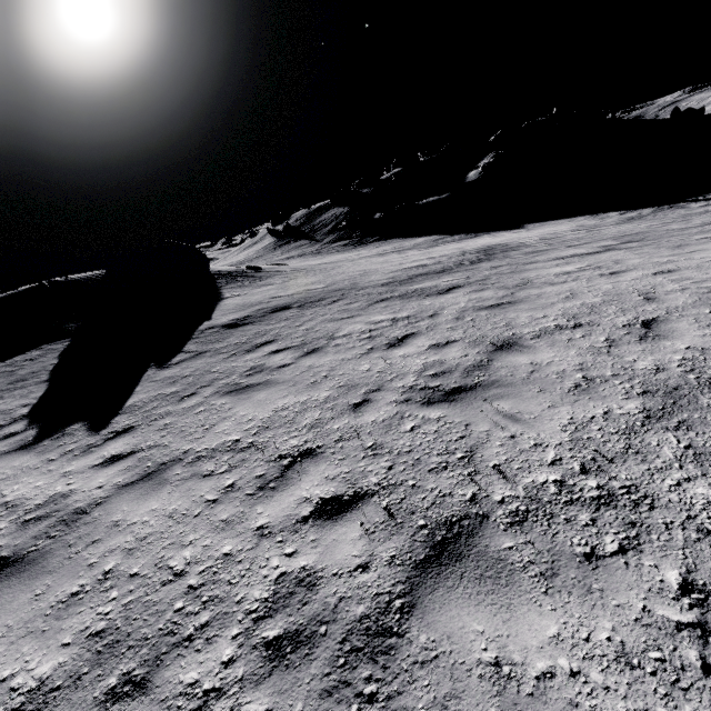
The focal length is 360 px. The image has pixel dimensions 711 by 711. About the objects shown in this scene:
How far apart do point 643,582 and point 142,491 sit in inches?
202

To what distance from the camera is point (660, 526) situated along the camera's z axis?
2.62m

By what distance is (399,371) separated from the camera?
20.2ft

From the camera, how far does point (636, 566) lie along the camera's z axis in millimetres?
2406

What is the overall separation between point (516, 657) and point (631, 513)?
1478 millimetres

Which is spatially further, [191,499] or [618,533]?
[191,499]

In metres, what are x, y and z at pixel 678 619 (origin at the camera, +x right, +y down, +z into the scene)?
(1.89, 1.55, 2.09)

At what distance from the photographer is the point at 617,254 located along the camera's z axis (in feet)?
36.8

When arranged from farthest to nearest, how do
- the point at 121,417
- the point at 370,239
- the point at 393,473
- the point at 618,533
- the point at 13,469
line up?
1. the point at 370,239
2. the point at 121,417
3. the point at 13,469
4. the point at 393,473
5. the point at 618,533

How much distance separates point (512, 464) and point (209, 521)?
319cm

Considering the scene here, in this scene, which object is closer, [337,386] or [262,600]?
[262,600]

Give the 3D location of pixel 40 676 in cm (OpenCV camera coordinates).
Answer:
(-234, 238, 264)

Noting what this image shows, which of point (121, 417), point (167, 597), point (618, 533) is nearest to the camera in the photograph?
point (618, 533)

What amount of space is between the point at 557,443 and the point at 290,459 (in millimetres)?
3035

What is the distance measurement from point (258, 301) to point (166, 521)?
12.6m

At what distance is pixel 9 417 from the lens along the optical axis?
8.72 metres

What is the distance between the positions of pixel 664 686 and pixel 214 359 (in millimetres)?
9452

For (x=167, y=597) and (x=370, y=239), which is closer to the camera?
(x=167, y=597)

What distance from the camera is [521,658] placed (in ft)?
6.84

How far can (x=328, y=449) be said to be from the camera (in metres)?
4.50

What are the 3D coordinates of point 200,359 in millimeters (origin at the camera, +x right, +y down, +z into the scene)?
(-4257, 107, 9766)

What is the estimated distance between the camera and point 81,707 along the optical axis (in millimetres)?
2383

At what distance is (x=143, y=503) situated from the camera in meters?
4.32
